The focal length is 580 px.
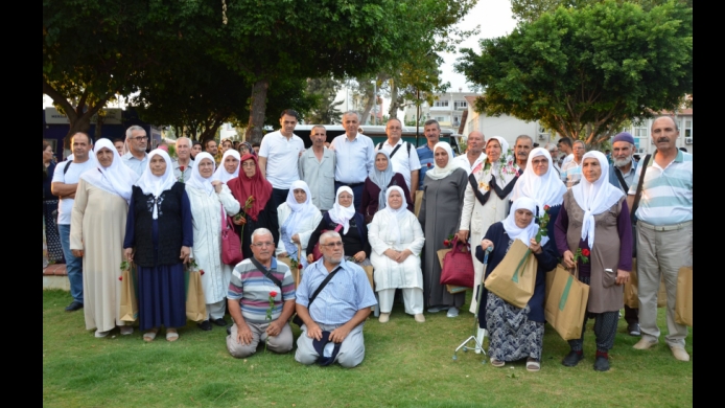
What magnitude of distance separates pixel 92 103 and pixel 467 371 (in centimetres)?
1881

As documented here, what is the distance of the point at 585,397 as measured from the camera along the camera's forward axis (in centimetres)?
441

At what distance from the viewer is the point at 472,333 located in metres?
5.98

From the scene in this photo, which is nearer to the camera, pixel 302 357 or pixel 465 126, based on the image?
pixel 302 357

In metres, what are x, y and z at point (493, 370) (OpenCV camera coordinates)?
(1.13, 1.44, 4.97)

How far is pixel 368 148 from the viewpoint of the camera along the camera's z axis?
7.47 metres

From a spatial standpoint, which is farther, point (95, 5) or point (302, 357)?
point (95, 5)

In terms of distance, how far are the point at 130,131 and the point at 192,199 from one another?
1116 millimetres

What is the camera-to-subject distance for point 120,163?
5865mm

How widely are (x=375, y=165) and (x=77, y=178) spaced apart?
3.48 m

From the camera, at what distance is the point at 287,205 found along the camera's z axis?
22.6 feet

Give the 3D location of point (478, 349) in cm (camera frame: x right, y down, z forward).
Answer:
(108, 135, 535)

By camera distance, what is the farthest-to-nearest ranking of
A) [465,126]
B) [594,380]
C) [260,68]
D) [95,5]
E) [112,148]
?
1. [465,126]
2. [260,68]
3. [95,5]
4. [112,148]
5. [594,380]

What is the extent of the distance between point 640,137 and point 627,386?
61252 mm

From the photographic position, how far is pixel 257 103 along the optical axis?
53.5 ft

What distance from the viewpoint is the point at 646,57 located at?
850 inches

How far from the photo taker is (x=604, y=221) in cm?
495

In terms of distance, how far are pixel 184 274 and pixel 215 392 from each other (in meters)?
1.84

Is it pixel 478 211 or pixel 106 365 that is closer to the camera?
pixel 106 365

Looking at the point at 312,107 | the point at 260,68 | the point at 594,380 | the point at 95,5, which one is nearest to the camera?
the point at 594,380

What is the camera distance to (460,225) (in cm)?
659

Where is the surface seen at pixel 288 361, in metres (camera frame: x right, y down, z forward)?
(-0.67, 1.43, 5.25)

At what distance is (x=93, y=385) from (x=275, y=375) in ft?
4.77
